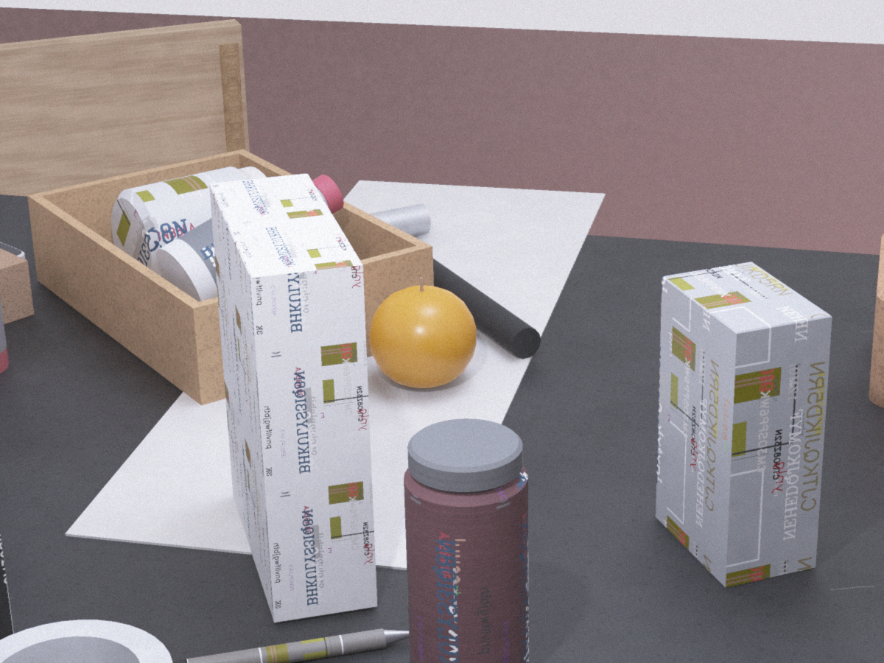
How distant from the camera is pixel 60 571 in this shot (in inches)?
43.87

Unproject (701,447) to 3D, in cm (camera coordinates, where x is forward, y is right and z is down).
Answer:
(107.9, 15.1, 6.8)

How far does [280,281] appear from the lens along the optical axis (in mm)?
973

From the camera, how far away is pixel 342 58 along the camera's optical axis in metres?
5.690

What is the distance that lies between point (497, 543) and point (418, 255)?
47.4 centimetres

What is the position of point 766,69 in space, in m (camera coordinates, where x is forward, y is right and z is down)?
(5.466, 0.958, -0.773)

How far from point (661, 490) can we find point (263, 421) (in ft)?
0.904

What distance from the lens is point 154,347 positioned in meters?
1.366

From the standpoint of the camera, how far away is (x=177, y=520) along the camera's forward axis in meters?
1.165

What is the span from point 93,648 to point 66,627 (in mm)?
19

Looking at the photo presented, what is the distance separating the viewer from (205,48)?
2.630m

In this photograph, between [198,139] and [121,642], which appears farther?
[198,139]

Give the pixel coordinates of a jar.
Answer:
(467, 544)

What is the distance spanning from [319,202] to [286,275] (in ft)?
0.357

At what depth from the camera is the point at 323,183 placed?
4.609 ft

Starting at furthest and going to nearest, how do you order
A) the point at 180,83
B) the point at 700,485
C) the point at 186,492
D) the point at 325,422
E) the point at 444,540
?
the point at 180,83
the point at 186,492
the point at 700,485
the point at 325,422
the point at 444,540

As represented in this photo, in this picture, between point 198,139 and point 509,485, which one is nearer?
point 509,485

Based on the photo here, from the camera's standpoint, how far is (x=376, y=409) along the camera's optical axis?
4.285 feet
